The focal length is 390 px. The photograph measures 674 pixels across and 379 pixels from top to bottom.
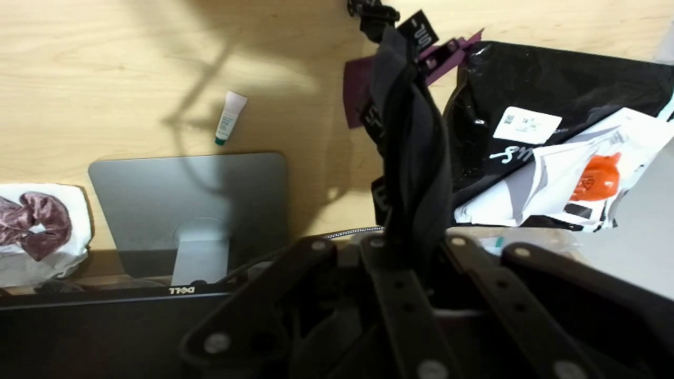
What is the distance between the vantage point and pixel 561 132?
1.763ft

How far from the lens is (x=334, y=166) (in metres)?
0.543

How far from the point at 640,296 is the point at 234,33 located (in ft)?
1.407

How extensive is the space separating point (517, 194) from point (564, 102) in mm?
134

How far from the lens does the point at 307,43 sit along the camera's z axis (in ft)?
1.455

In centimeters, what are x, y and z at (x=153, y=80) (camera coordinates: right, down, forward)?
(-21.1, -12.6, 43.9)

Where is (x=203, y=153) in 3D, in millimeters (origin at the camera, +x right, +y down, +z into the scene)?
(-176, -48, 500)

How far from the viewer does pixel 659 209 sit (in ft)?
2.130

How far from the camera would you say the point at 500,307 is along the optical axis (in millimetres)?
91

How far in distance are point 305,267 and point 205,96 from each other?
40.0 cm

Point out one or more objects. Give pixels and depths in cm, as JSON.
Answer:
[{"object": "strap", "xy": [413, 131], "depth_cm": 12.7}, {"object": "small tube", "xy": [229, 118], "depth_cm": 47.3}, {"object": "purple cloth", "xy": [357, 89], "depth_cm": 48.0}]

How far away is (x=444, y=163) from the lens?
0.123m

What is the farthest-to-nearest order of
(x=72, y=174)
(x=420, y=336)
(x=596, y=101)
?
(x=596, y=101), (x=72, y=174), (x=420, y=336)

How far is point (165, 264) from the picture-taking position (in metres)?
0.583

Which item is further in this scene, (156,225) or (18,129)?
(156,225)

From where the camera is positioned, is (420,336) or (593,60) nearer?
(420,336)

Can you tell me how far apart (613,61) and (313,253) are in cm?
56.3

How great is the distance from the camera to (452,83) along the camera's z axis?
500 mm
